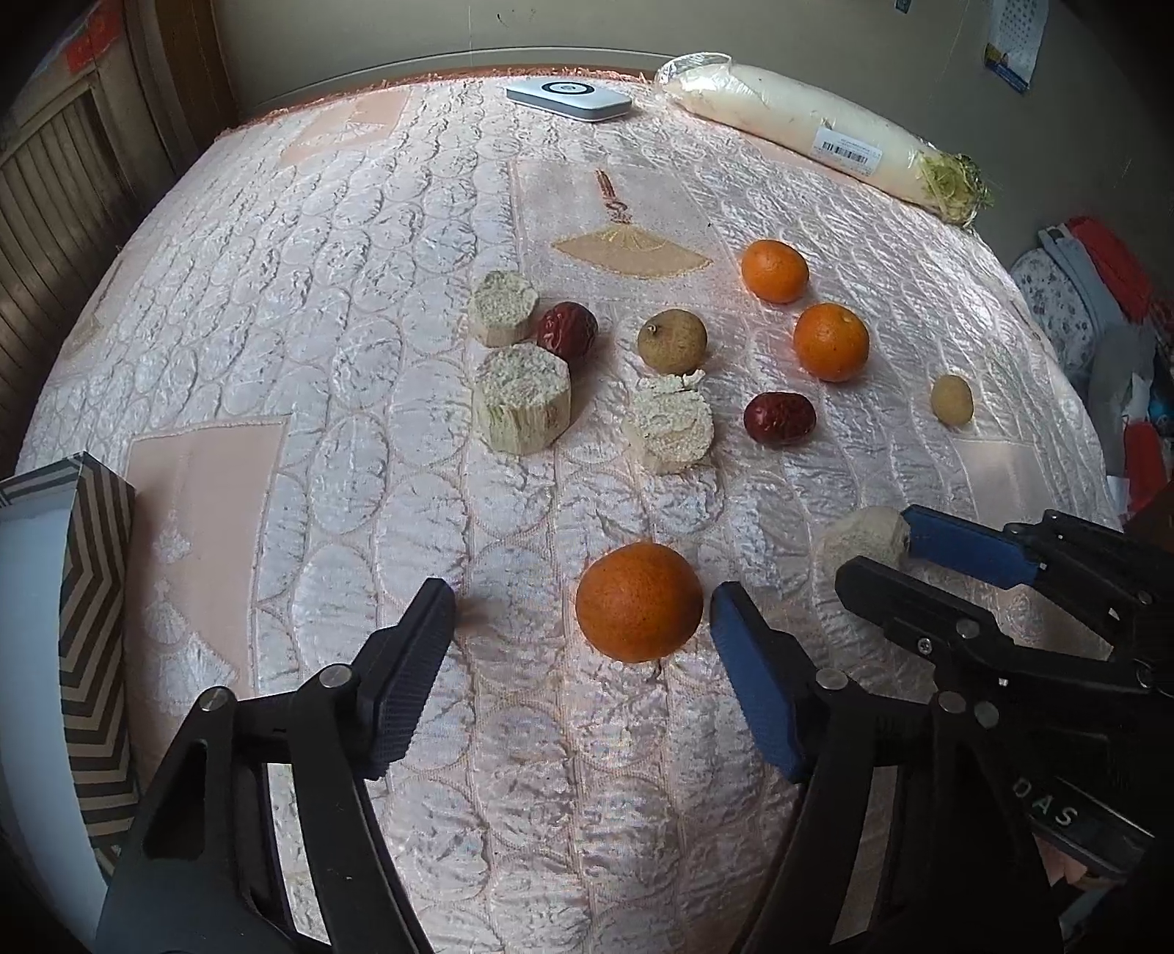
Where along the depth axis is the bedspread @ (271, 362), counting from the camera? A rough figure will do. Use a full sentence. Answer: The distance from the camera to the bedspread @ (271, 362) is 15 centimeters.
i need the depth for the orange @ (637, 601)
A rough figure will do. Use a full sentence. Answer: The camera is separated from the orange @ (637, 601) by 10 centimeters.
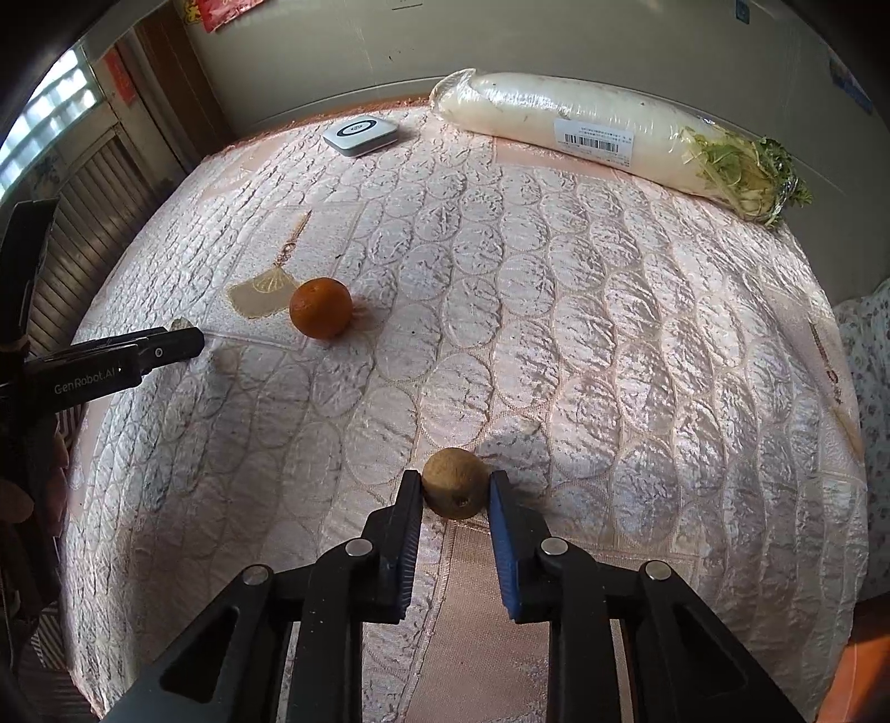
Where along the depth axis is the small brown round fruit @ (455, 475), counting from the camera? A rough figure will do. Use a full sentence. Answer: The distance from the camera to the small brown round fruit @ (455, 475) is 11 centimeters.
